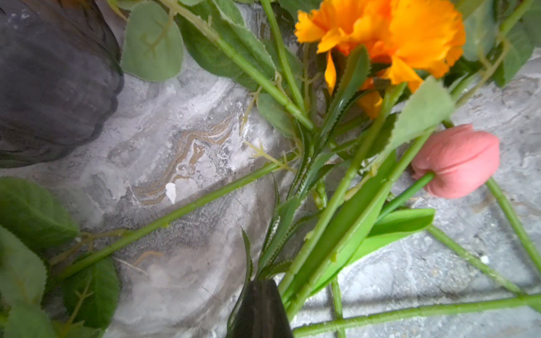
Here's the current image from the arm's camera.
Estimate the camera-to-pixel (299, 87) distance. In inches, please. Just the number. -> 5.0
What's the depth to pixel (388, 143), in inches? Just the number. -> 3.3
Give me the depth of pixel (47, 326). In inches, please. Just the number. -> 3.6
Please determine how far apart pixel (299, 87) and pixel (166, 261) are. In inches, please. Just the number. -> 5.1
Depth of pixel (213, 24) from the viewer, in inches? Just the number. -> 3.8
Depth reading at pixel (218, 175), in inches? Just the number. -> 5.2
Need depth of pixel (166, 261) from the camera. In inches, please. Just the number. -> 5.0
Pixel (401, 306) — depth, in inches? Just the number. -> 5.7
